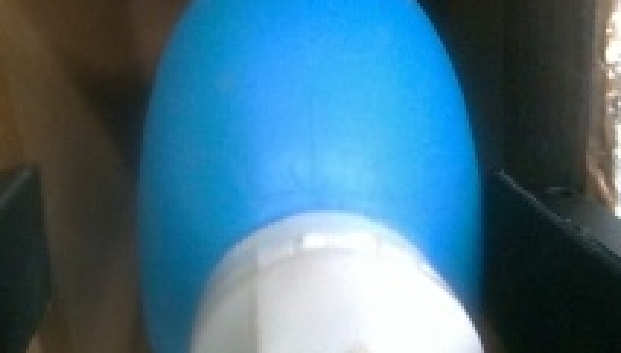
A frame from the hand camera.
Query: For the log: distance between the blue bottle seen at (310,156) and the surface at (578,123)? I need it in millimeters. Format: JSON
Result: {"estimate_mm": 44}
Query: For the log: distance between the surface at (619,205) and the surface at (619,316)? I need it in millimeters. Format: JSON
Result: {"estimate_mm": 16}
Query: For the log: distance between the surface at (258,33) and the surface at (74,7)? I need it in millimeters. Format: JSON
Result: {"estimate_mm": 99}
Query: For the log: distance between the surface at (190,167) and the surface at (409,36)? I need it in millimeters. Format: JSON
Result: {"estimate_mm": 35}
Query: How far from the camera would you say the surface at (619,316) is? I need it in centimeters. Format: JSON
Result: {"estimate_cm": 7.4}
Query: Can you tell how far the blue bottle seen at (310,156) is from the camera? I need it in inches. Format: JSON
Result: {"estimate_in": 2.9}
